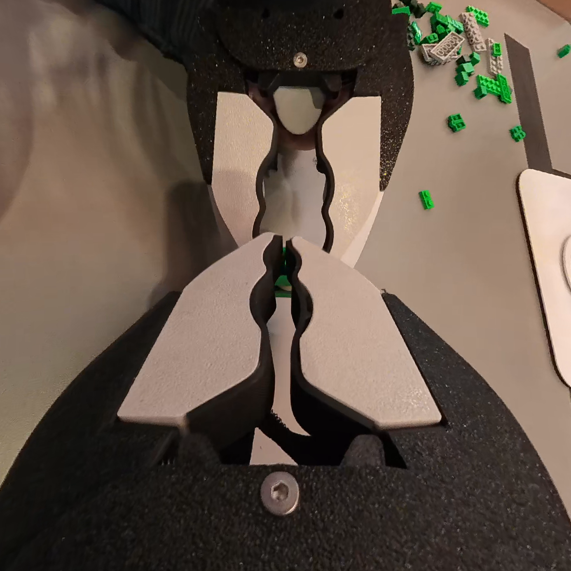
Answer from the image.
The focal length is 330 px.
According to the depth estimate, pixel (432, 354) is 8 centimetres from the camera.
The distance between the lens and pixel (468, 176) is 31 centimetres.
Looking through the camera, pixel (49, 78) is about 17 centimetres away.
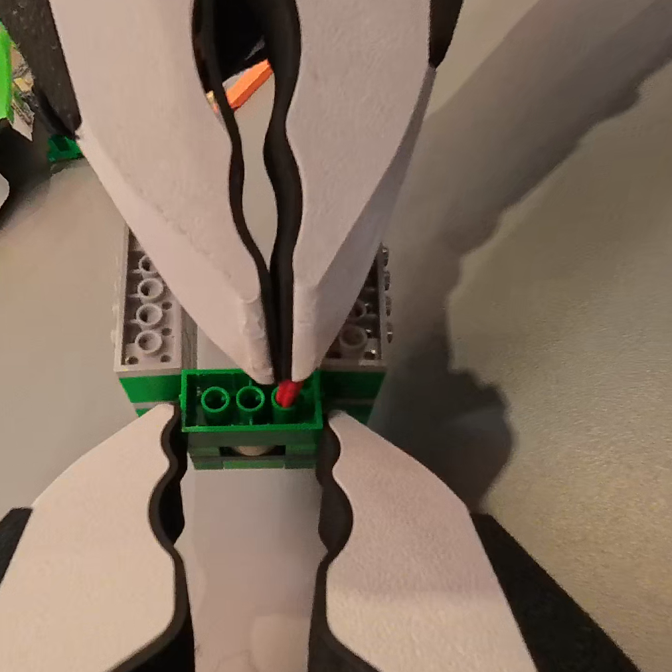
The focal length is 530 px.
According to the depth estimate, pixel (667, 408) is 15 centimetres from the camera.
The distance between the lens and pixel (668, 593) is 12 centimetres.
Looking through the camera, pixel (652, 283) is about 18 centimetres away.
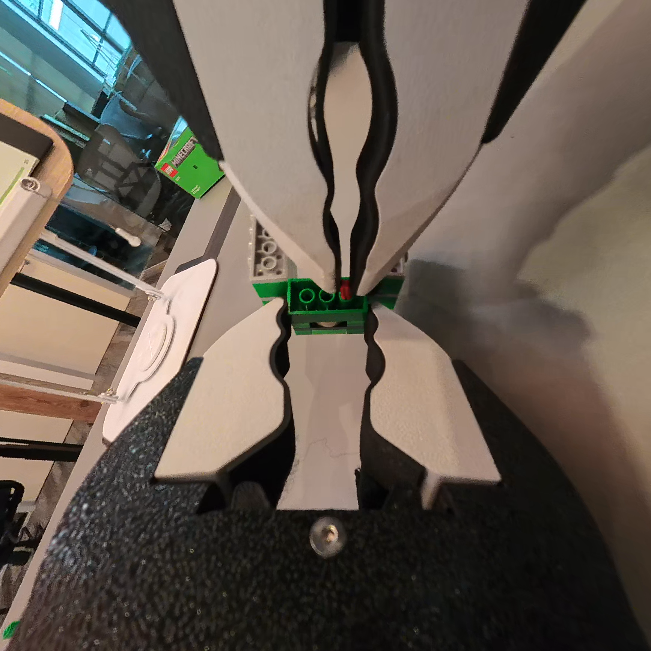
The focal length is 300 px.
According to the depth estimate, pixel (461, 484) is 6 centimetres from the camera.
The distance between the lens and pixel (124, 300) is 335 centimetres.
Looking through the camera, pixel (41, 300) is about 283 centimetres away.
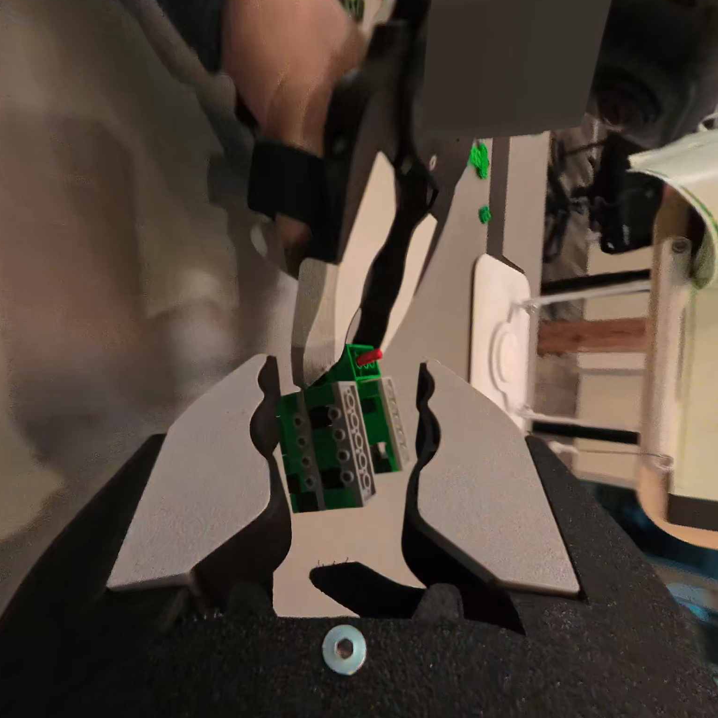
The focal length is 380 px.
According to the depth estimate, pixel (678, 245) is 35 centimetres from the camera.
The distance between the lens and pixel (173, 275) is 19 centimetres.
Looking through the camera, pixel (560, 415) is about 309 centimetres away.
